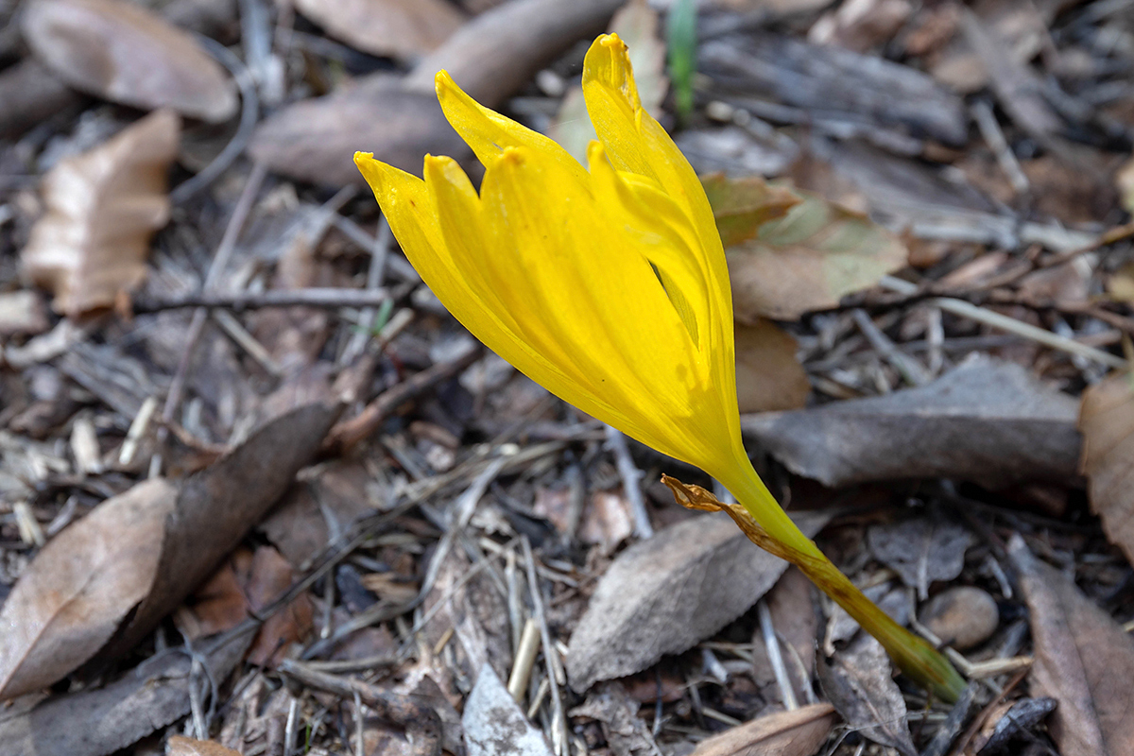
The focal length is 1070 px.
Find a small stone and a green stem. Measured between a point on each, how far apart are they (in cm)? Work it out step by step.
Small stone: at (962, 617), depth ≈ 15.7 cm
Green stem: at (845, 592), depth ≈ 13.3 cm
Offset in the image plane ≈ 2.5 cm
Depth offset = 15.7 - 13.3 = 2.4 cm
Total distance = √(offset in the image plane² + depth offset²) = √(2.5² + 2.4²) = 3.5 cm
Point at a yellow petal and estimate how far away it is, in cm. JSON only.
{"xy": [640, 134], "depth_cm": 11.7}
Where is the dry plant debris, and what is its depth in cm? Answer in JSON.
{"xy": [932, 431], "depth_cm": 16.2}
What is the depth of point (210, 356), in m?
0.21
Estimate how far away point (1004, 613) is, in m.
0.16
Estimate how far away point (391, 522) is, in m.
0.18
